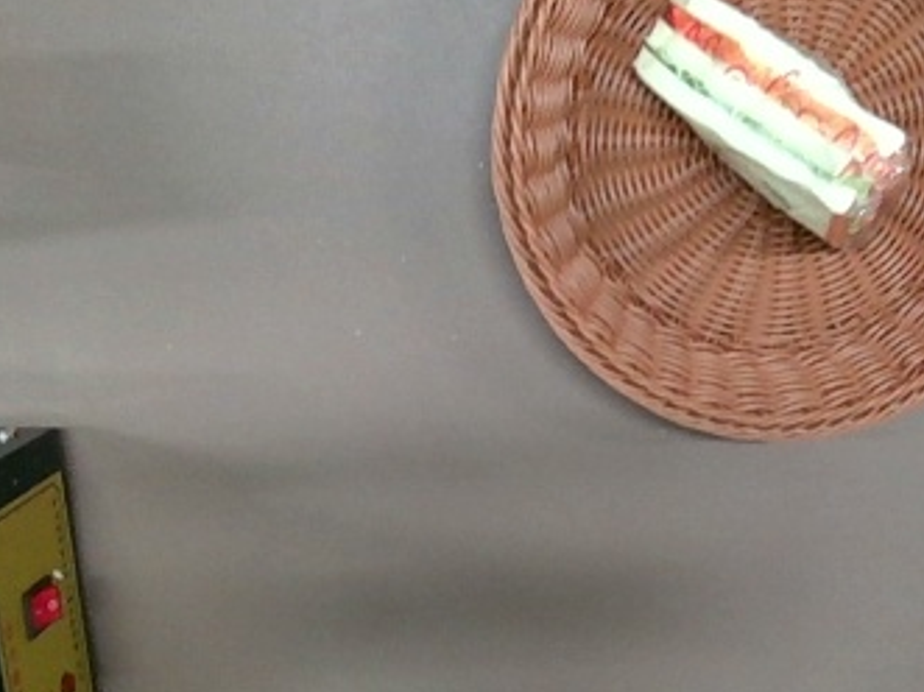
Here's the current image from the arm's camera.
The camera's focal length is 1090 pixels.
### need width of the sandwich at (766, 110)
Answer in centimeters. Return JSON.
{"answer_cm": 5.8}

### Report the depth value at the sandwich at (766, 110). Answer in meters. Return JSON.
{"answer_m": 0.481}

